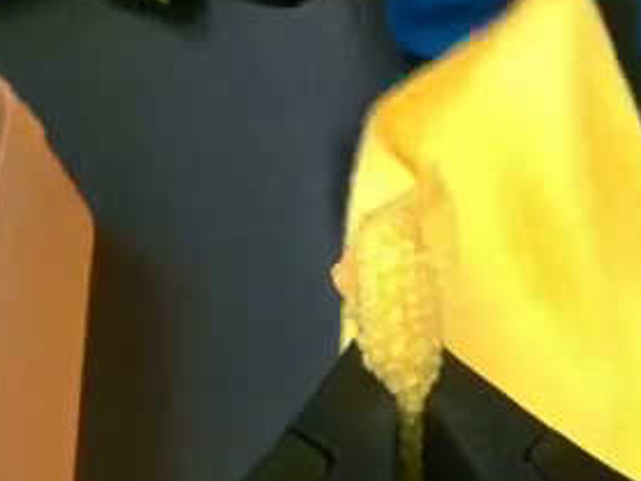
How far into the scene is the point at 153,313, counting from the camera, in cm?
26.6 centimetres

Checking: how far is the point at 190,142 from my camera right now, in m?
0.300 metres

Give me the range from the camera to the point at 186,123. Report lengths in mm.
305 millimetres

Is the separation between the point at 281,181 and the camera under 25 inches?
Yep

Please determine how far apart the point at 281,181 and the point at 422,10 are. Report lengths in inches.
3.4 inches

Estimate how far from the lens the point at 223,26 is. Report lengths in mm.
327 millimetres

